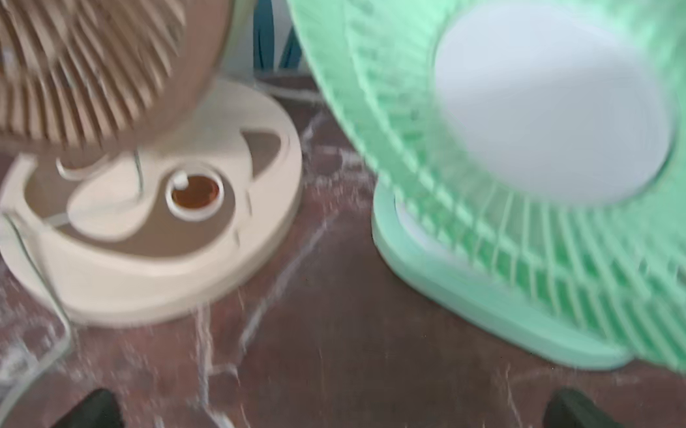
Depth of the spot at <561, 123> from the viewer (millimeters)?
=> 108 millimeters.
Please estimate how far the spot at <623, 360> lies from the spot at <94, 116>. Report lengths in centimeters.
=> 30.3 centimeters.
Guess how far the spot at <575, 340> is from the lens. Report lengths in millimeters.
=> 259 millimeters.
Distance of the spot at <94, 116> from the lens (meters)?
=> 0.190 meters.
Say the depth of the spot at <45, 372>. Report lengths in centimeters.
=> 26.1 centimeters.
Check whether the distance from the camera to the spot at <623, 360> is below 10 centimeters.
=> Nope.
